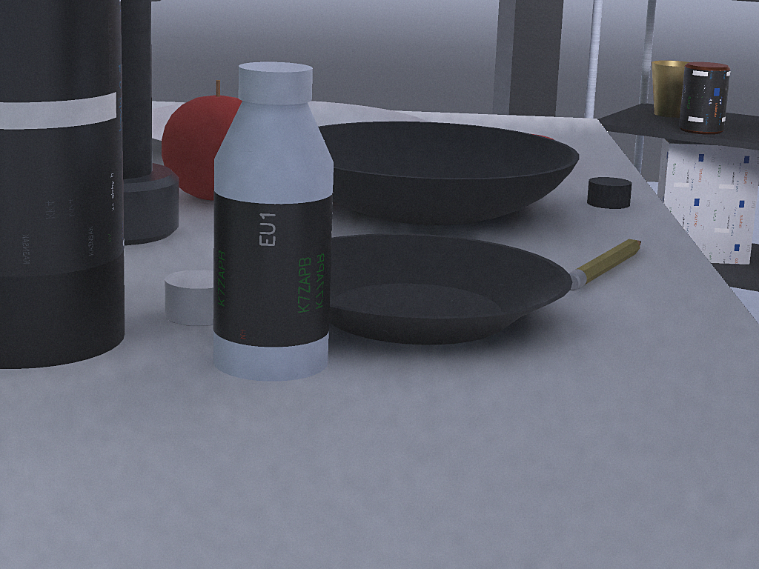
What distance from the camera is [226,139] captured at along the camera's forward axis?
1.926 ft

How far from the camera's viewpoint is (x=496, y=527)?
1.553 ft

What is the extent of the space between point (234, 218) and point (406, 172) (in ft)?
1.29

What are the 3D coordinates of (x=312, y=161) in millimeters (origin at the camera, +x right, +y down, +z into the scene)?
(-27, -49, 580)

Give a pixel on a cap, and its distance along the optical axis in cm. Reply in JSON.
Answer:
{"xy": [609, 193], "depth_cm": 92.6}

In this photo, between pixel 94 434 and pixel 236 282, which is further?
pixel 236 282

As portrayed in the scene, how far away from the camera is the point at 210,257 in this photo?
0.78 m

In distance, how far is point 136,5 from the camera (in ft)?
2.55

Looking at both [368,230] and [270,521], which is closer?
[270,521]

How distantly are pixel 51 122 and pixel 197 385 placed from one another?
0.12 m

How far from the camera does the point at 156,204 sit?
31.36 inches

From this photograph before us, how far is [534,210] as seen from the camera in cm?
91.5

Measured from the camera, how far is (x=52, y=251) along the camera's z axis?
592mm

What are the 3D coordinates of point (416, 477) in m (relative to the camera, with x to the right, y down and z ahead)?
(0.013, 0.068, 0.509)

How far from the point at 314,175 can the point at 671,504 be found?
0.636 feet

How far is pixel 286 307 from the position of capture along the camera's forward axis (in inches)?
23.22

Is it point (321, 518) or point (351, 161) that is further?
point (351, 161)

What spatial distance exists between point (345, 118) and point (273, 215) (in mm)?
586

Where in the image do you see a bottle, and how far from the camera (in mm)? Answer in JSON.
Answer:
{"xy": [272, 230], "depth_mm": 579}
